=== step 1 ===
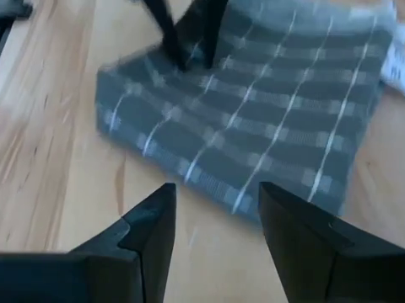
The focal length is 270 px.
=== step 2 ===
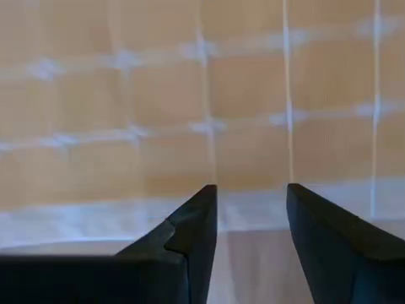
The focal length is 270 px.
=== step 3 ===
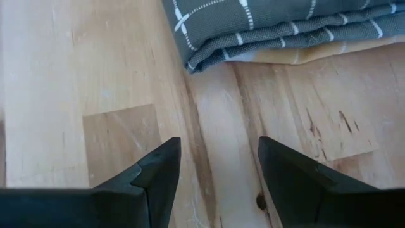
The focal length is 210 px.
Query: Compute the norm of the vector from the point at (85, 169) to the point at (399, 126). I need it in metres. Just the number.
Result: 0.194
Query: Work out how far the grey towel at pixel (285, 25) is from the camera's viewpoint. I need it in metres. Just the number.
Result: 0.110
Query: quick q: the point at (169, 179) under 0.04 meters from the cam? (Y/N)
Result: N
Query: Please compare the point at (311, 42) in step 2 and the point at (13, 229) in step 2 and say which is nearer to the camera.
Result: point at (311, 42) in step 2
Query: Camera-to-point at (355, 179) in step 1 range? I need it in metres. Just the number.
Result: 0.196
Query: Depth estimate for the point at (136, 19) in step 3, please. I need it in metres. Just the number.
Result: 0.138
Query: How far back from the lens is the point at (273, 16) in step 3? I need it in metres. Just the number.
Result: 0.104
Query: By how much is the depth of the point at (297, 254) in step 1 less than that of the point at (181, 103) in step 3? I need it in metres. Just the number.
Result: 0.051
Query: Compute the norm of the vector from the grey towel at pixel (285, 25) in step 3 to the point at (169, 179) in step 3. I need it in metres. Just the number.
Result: 0.098
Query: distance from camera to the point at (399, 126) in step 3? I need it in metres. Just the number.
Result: 0.130
